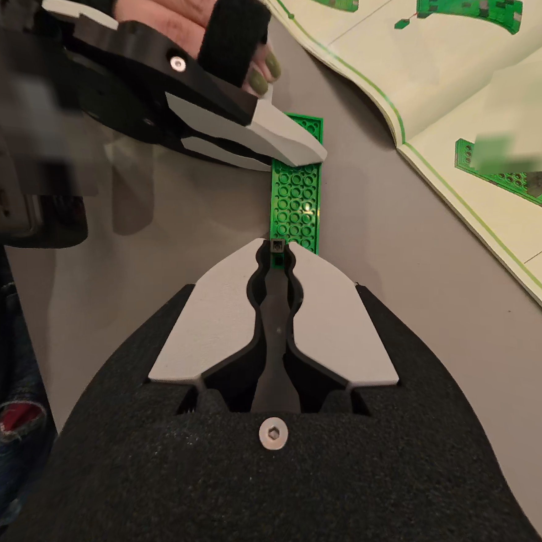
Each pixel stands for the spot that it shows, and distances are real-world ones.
distance between pixel column 213, row 243 and pixel column 251, row 32: 11.9 cm
pixel column 257, row 465–pixel column 20, row 467 distance: 31.9 cm
pixel column 361, row 254 camera distance: 16.1 cm
pixel column 257, row 465 z distance from camera: 4.7 cm
est. distance pixel column 230, row 52 to pixel column 361, row 254: 12.9 cm
depth reading for pixel column 213, row 243: 18.2 cm
pixel column 53, row 361 depth value: 19.5 cm
